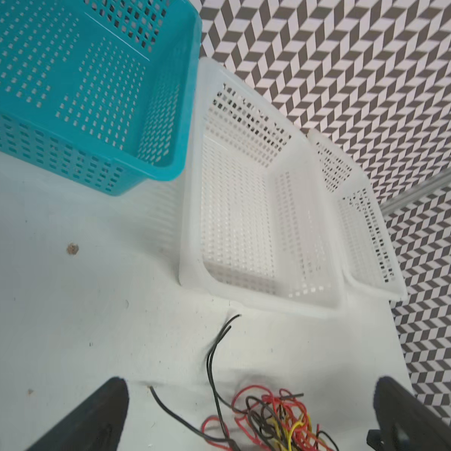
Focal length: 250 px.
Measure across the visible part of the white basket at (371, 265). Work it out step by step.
Physical size ≈ 35.1 cm
Edges: (329, 140), (381, 296)
Size in the image = √((381 - 329)² + (296 - 140)²) = 164 px
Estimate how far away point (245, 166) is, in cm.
54.3
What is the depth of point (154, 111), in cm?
37.2
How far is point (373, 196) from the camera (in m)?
0.687
